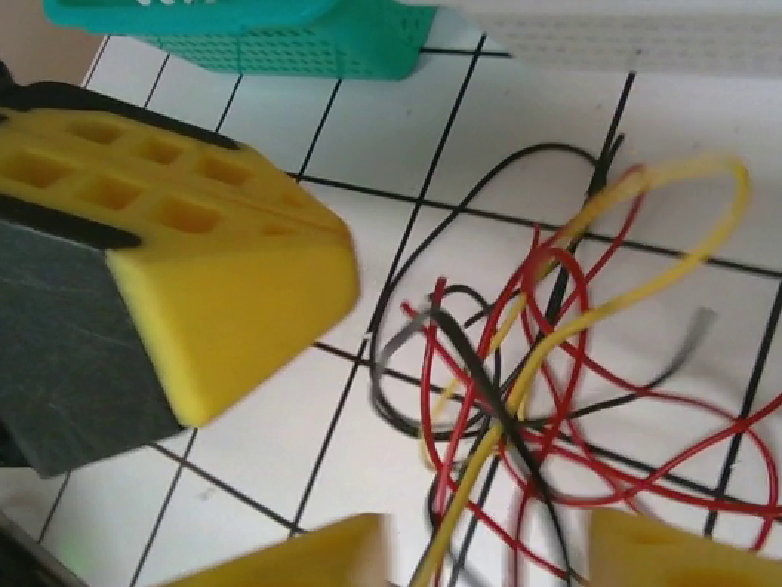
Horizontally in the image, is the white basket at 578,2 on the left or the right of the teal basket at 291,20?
right
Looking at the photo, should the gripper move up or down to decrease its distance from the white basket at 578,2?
up
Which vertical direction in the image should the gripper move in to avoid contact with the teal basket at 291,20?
down
